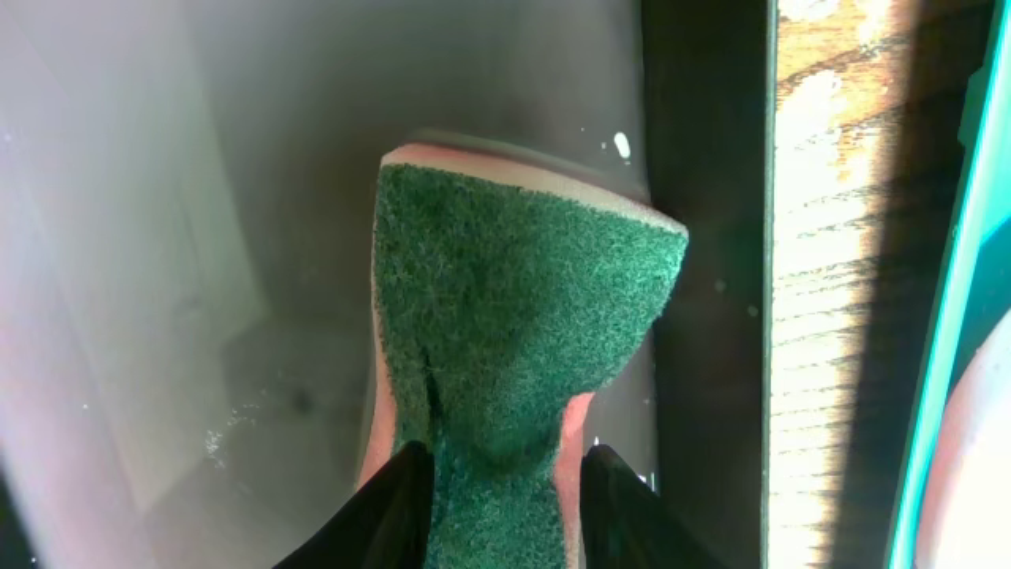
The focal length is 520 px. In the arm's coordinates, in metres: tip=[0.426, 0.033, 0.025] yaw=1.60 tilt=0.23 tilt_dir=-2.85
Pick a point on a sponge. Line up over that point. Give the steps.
Sponge: at (528, 263)
Where the gripper would land: (501, 467)
Offset right in the image ≈ 0.004 m
Offset up in the image ≈ 0.039 m
Image right, in the arm's axes = (cos(yaw), sin(yaw)) = (cos(1.60), sin(1.60)) = (-0.029, 1.000)
Image up, in the arm's axes = (-sin(yaw), cos(yaw)) = (-1.000, -0.029)
Move = offset right * image right + offset up * image up = 0.004 * (-0.029, 1.000) + 0.039 * (-1.000, -0.029) = (-0.039, 0.003) m
New position = tip + move = (0.426, 0.033) + (-0.039, 0.003) = (0.387, 0.036) m
Distance to move = sqrt((-0.039)^2 + 0.003^2) = 0.039 m
Lined up already (within 0.02 m)? 0.039 >= 0.02, so no
